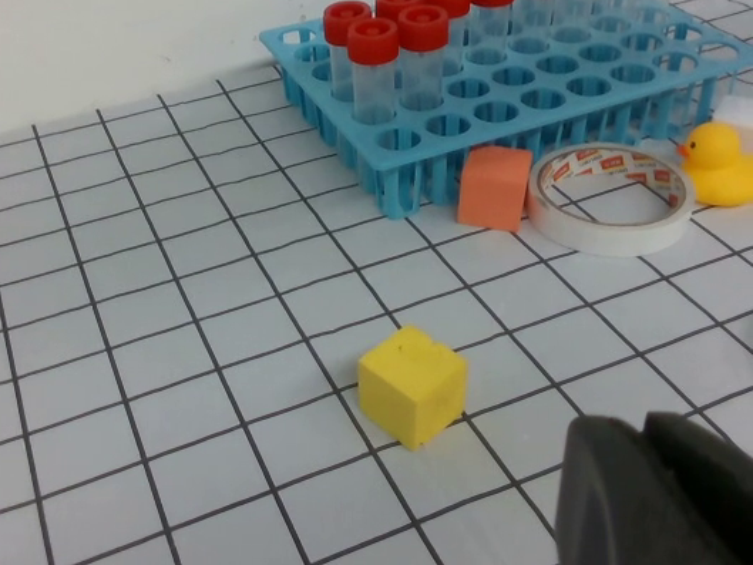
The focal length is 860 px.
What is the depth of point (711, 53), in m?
0.601
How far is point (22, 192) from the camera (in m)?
0.578
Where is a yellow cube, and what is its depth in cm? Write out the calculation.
Pixel: (413, 384)
Edge pixels: (369, 419), (454, 352)
Span in the image = sqrt((454 - 369)**2 + (419 - 352)**2) = 108 px
Real span ~ 5.1 cm
Depth = focal length * real span / span in the image = 860 * 5.1 / 108 = 40.6 cm
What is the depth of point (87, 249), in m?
0.523
